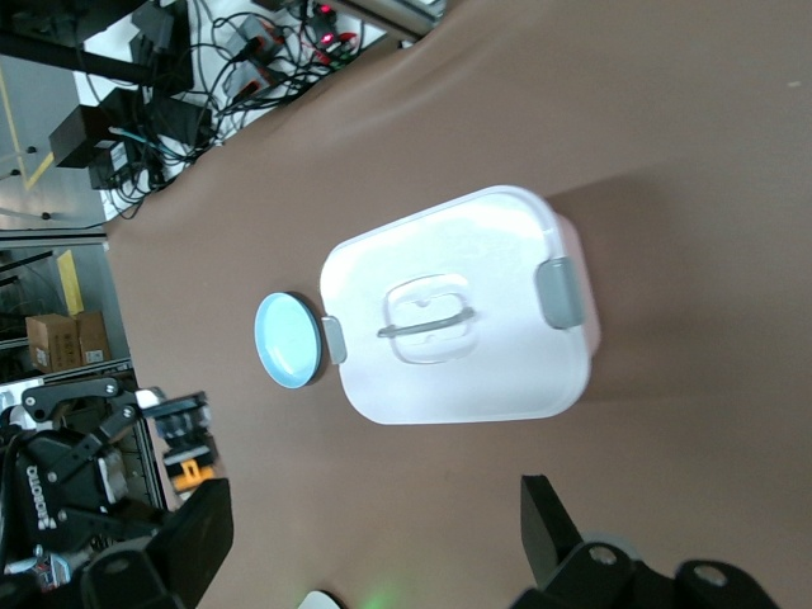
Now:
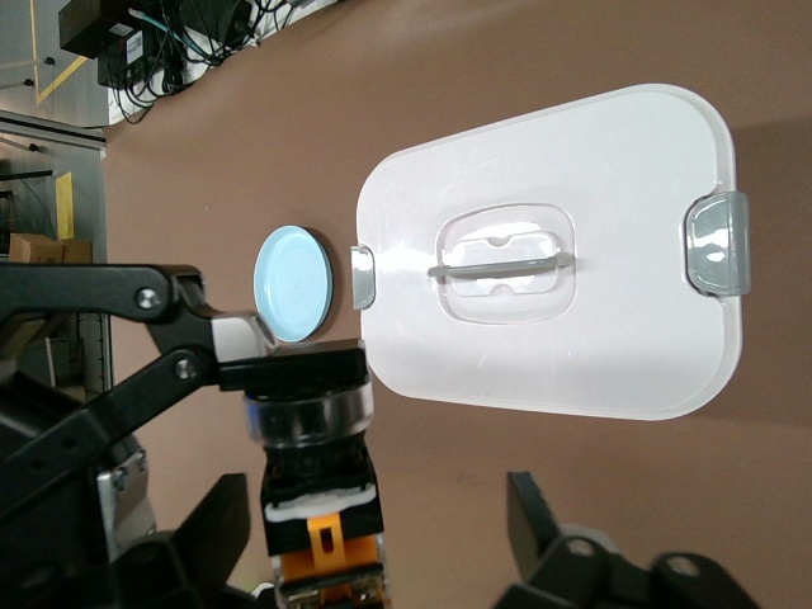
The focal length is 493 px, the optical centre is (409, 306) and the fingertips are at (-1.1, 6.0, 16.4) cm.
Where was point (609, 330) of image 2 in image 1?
[505, 359]
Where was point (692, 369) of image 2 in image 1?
[559, 379]
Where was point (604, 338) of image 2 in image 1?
[503, 364]
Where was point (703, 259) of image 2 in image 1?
[550, 305]
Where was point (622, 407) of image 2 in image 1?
[525, 411]
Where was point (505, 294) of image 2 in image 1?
[435, 341]
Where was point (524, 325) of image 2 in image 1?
[451, 362]
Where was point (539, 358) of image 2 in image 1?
[465, 384]
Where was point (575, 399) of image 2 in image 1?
[495, 409]
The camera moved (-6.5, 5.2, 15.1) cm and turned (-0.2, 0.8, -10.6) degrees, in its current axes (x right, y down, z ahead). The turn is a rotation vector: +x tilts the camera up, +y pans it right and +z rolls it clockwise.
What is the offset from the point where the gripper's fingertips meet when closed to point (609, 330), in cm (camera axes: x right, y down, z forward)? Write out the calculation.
In image 1: (505, 359)
Lens distortion: small
With the camera's turn undone = (505, 359) rotated by (0.2, -0.8, 10.6) degrees = (487, 373)
Disparity in x = 487 − 609 = -122 px
Pixels from centre = 487 − 409 = 78 px
Depth = (focal length × move right − pixels from centre × move ahead) / disparity = (493 × (-6.5) − 78 × 15.1) / (-122) = (-3204.5 − 1177.8) / (-122) = -4382.3 / (-122) = 35.9 cm
Right of the camera = (x − centre x) × depth / focal length = (609 − 409) × 35.9 / 493 = 14.6 cm
Down from the camera = (y − centre y) × depth / focal length = (330 − 306) × 35.9 / 493 = 1.7 cm
Offset = (right, down, depth) − fingertips = (14.6, 1.7, 35.9) − (-1.1, 6.0, 16.4) = (15.7, -4.3, 19.5) cm
Between the fingers? no
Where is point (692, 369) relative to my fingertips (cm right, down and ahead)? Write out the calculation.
In image 1: (559, 379)
Lens distortion: small
With the camera's turn undone = (559, 379) rotated by (0.2, -0.8, 10.6) degrees = (536, 403)
Disparity in x = 536 − 692 = -156 px
Pixels from centre = 536 − 409 = 127 px
Depth = (focal length × move right − pixels from centre × move ahead) / disparity = (493 × (-6.5) − 127 × 15.1) / (-156) = (-3204.5 − 1917.7) / (-156) = -5122.2 / (-156) = 32.8 cm
Right of the camera ≈ 19.0 cm
Down from the camera ≈ 4.3 cm
Offset = (right, down, depth) − fingertips = (19.0, 4.3, 32.8) − (-1.1, 6.0, 16.4) = (20.1, -1.7, 16.4) cm
Between the fingers? no
